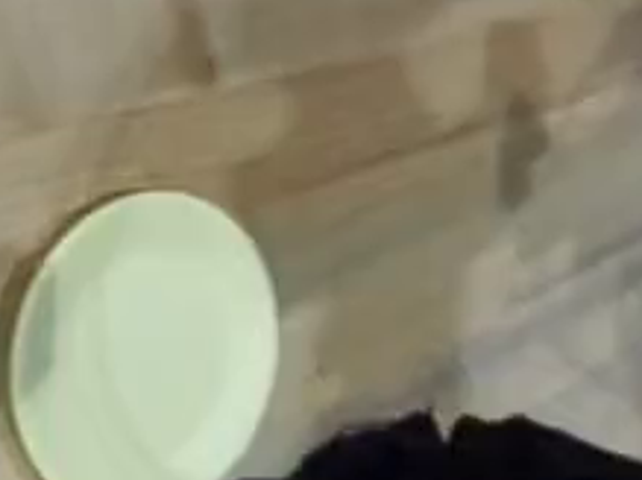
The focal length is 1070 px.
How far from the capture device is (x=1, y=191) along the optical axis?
0.323 meters

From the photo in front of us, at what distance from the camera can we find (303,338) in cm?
42.8

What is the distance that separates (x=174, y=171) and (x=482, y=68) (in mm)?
183

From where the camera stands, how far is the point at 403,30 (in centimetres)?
45.8

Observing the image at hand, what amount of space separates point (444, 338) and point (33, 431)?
223 mm

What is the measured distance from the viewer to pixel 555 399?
22.70 inches

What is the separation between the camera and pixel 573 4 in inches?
21.62

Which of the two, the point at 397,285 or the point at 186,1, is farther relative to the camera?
the point at 397,285

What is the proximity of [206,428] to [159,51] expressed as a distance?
13.5 centimetres

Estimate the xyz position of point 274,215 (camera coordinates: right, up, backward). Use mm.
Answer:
(-18, 9, -411)

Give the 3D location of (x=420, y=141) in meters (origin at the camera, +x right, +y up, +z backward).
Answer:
(0.041, 0.041, -0.472)

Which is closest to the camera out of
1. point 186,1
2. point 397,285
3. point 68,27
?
point 68,27

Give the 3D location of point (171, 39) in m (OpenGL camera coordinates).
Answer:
(-0.051, 0.068, -0.368)

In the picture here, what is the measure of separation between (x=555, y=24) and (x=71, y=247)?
0.294 m

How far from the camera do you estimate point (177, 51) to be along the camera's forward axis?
1.216 ft

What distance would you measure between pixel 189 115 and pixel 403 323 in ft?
0.497

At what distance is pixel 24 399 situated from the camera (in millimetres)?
330

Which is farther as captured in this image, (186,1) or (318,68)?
(318,68)

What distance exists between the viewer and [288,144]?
1.358ft

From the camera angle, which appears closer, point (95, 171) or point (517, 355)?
point (95, 171)

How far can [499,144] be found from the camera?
1.690 feet

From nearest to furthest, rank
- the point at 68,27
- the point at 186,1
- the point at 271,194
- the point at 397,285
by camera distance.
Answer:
the point at 68,27 < the point at 186,1 < the point at 271,194 < the point at 397,285

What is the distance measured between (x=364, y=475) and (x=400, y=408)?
1.023 feet
